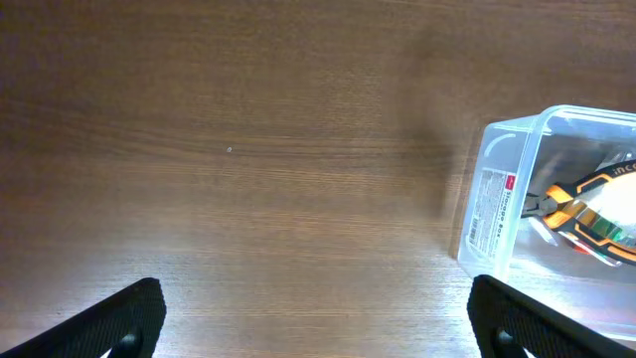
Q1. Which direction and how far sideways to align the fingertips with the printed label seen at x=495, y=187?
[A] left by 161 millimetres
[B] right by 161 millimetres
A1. B

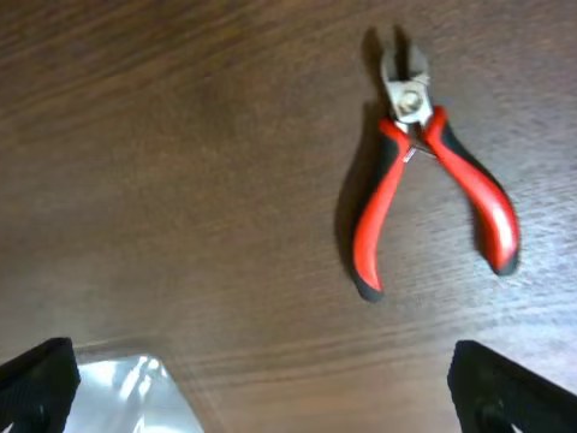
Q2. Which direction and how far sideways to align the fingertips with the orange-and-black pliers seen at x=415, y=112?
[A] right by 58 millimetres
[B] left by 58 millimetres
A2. A

